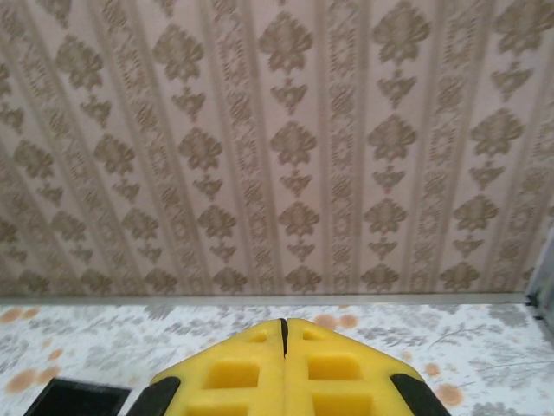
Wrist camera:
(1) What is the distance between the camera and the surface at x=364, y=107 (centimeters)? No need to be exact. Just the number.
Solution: 46
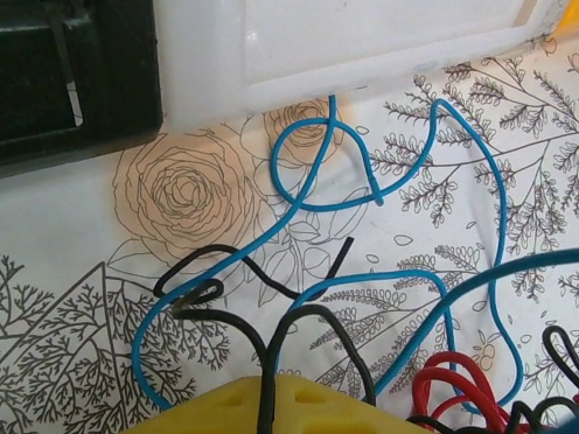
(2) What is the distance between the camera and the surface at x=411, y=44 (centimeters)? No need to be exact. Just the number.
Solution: 11
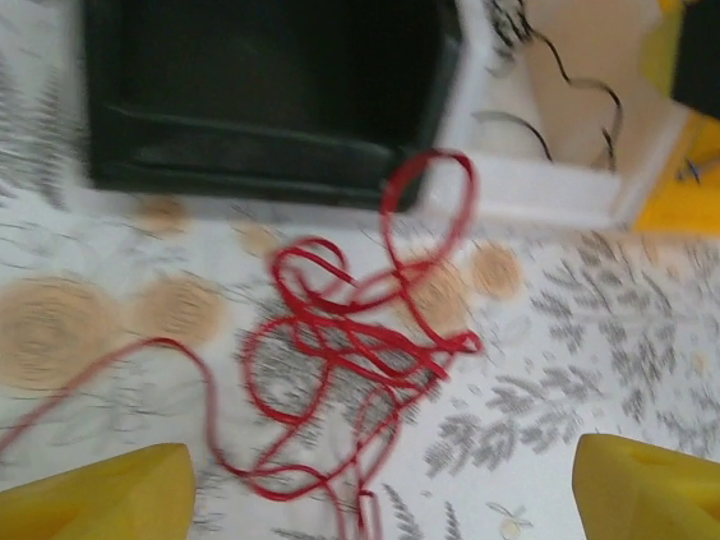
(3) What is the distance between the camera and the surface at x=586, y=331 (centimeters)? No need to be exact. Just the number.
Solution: 25
